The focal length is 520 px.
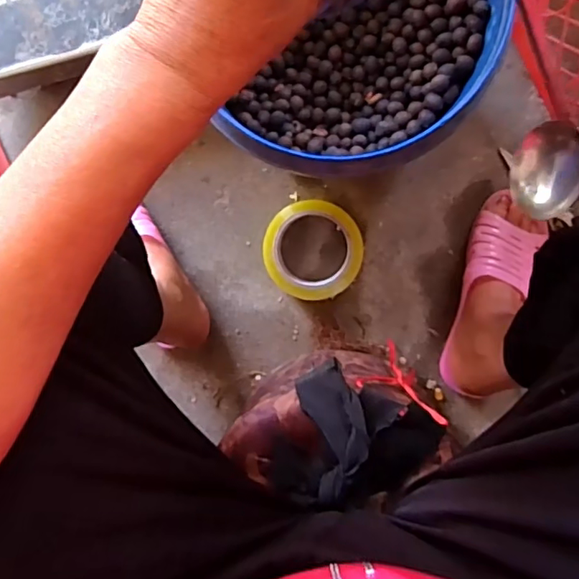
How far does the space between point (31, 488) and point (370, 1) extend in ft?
1.39

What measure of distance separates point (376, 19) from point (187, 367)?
446mm

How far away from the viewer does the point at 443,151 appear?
603 millimetres

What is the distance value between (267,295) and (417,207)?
0.21 meters

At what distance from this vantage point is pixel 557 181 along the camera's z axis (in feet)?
0.95

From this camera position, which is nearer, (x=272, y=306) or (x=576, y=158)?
(x=576, y=158)

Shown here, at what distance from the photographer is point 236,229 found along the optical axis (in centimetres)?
63.6

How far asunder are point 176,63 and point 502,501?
308mm

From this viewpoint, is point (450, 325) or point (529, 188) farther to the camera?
point (450, 325)

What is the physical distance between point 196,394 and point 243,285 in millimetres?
142

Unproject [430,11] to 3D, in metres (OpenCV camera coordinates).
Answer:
(0.119, -0.234, 0.405)

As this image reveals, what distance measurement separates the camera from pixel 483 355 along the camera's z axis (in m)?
0.53

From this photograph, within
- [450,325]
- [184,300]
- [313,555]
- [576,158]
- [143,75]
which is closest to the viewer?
[143,75]

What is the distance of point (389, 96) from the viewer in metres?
0.44

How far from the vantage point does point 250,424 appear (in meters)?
0.48

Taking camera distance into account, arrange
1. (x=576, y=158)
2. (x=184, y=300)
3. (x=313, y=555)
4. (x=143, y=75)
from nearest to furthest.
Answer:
(x=143, y=75), (x=576, y=158), (x=313, y=555), (x=184, y=300)

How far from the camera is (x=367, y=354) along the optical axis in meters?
0.63

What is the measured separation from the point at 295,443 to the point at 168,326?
17.3 centimetres

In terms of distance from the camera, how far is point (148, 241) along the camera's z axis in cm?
57.5

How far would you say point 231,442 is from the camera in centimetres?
48.0

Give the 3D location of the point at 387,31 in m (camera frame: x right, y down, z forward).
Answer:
(0.086, -0.226, 0.424)

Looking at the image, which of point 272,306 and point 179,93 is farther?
point 272,306

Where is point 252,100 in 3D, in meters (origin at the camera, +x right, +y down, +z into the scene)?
(-0.033, -0.170, 0.441)
